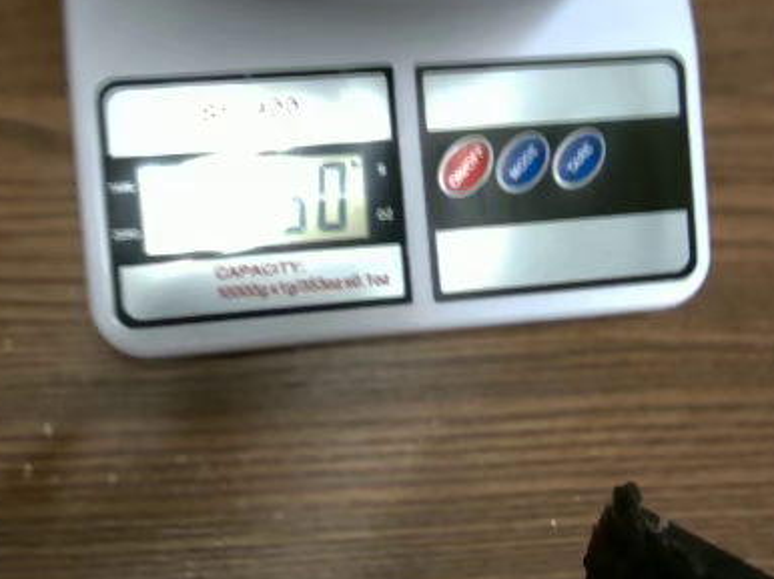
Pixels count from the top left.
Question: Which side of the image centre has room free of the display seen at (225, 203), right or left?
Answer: right

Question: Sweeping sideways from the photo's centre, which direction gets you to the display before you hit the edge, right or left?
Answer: left

